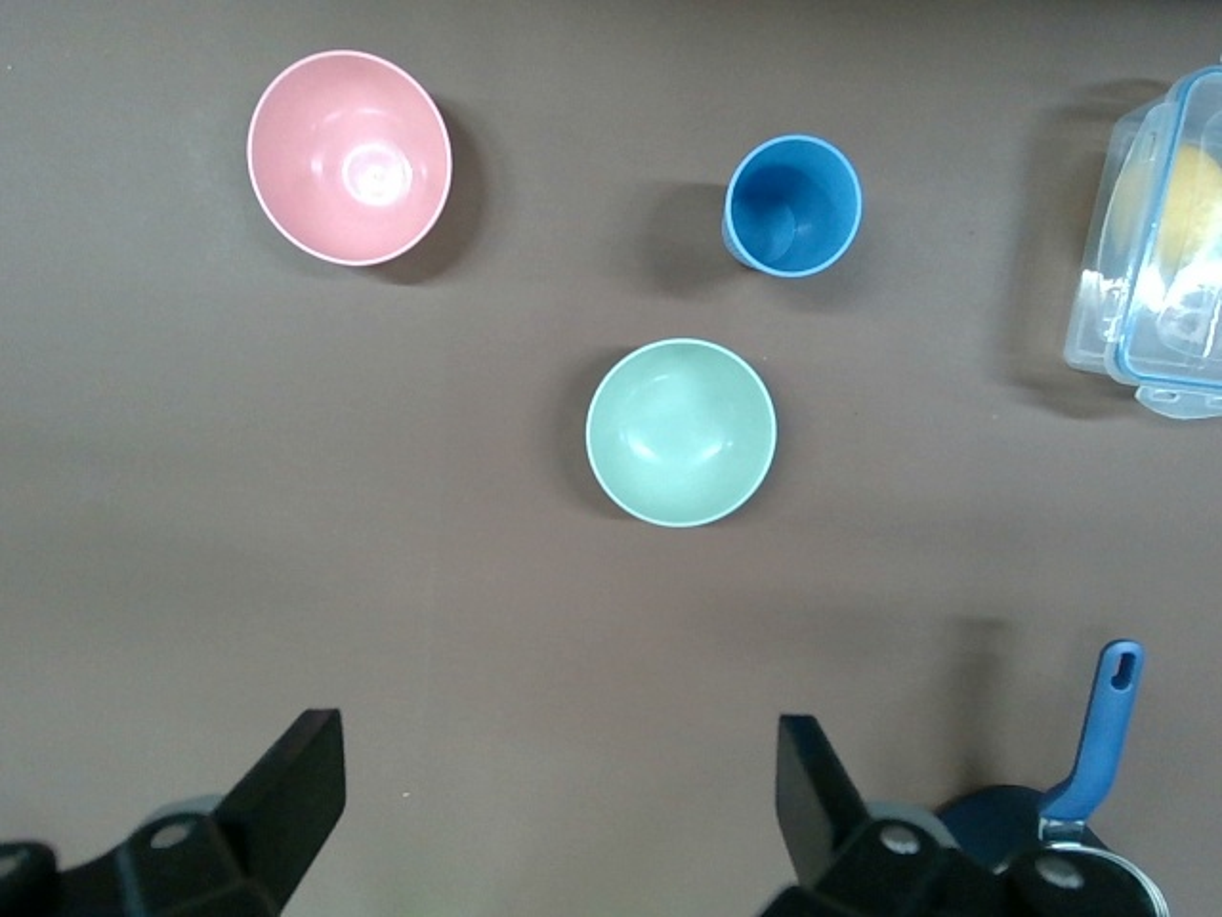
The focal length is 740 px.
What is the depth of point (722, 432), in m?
0.562
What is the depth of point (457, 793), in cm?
63.4
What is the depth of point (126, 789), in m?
0.630
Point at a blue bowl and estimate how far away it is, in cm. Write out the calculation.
Location: (680, 425)
Edge pixels: (613, 499), (747, 365)
Span in the image = √((747 - 613)² + (499 - 365)²) = 190 px
Actual span ≈ 13.5 cm
Distance = focal length · actual span / span in the image = 740 · 13.5 / 190 = 52.6 cm
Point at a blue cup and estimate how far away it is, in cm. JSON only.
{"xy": [791, 220], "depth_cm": 54.8}
